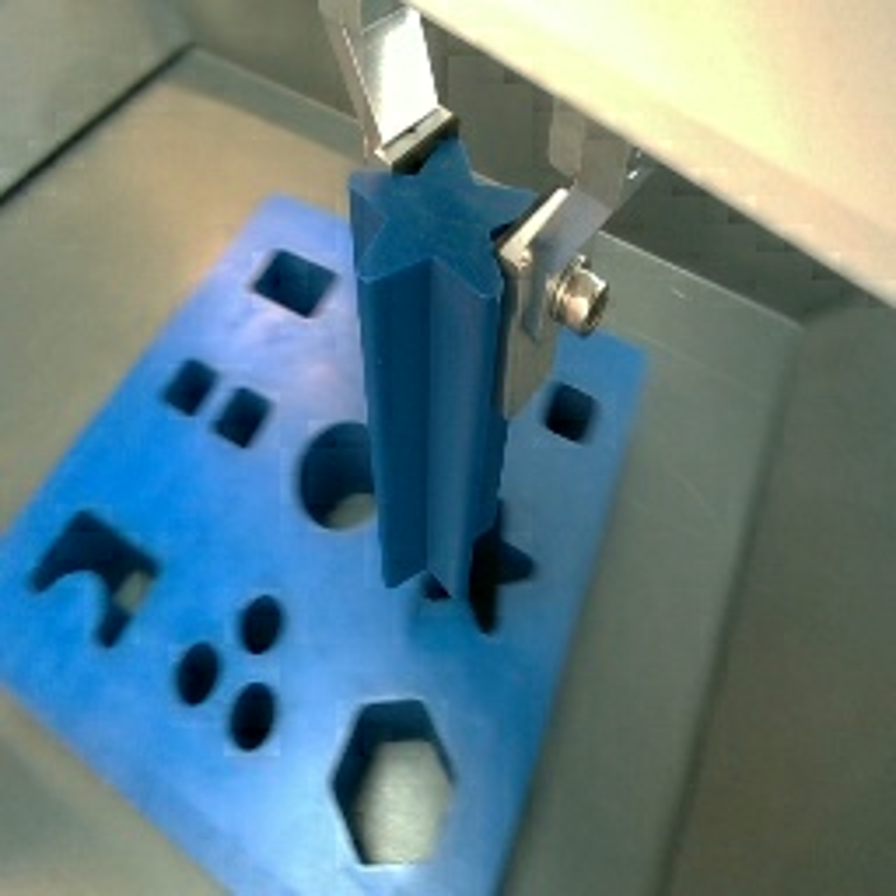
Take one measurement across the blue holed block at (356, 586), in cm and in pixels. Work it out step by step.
Real span ≈ 23.4 cm
Edge pixels: (65, 459), (559, 674)
Span in the image = √((559 - 65)² + (674 - 459)²) = 539 px
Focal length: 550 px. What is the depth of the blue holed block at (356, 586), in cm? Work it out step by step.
Depth = focal length · real span / span in the image = 550 · 23.4 / 539 = 23.9 cm
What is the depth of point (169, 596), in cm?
22.4
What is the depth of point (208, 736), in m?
0.200
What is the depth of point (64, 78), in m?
0.444
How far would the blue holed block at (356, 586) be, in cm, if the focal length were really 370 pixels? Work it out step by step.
Depth = focal length · real span / span in the image = 370 · 23.4 / 539 = 16.1 cm
